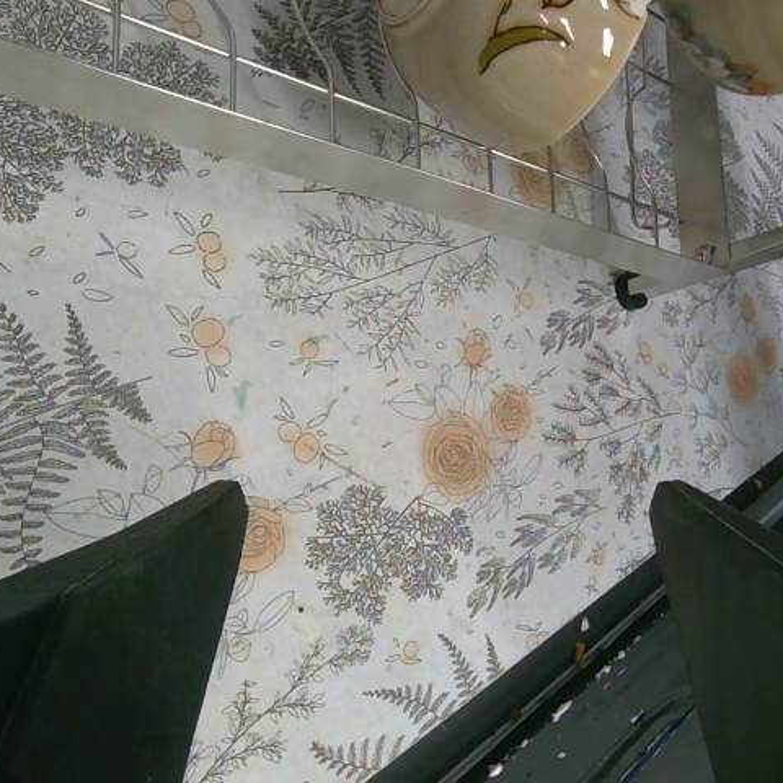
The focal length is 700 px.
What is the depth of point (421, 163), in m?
0.35
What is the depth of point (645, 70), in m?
0.47
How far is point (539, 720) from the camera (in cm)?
35.2
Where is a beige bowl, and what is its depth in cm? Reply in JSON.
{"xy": [508, 64], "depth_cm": 23.9}
